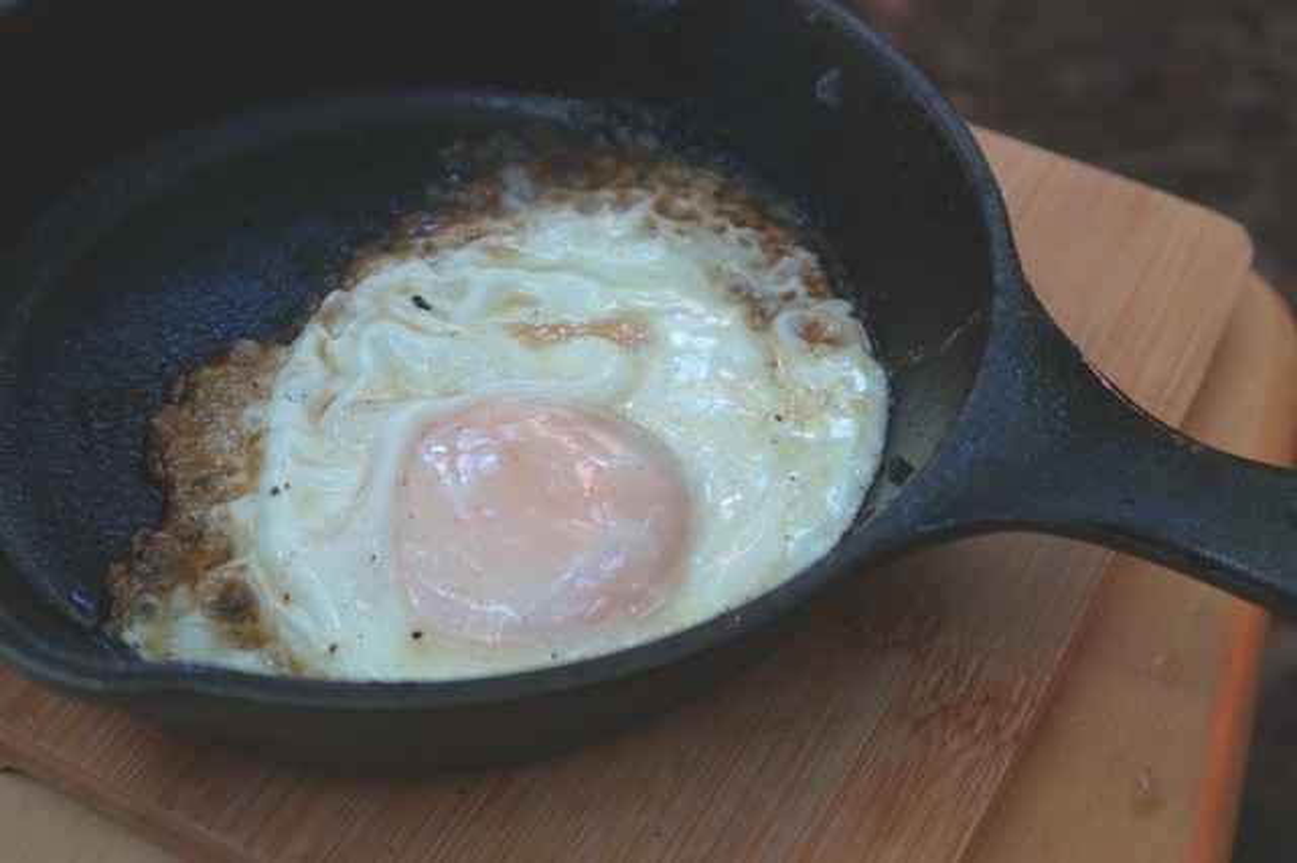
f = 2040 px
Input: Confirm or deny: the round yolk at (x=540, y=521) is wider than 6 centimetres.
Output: no
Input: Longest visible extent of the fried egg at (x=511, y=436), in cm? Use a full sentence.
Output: In real life, the fried egg at (x=511, y=436) is about 11.0 centimetres long.
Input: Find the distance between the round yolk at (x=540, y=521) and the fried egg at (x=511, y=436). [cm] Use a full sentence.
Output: The estimated distance from the fried egg at (x=511, y=436) to the round yolk at (x=540, y=521) is 1.4 centimetres.
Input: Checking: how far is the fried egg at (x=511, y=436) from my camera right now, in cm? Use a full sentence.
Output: The z-distance from the camera to the fried egg at (x=511, y=436) is 28.0 centimetres.
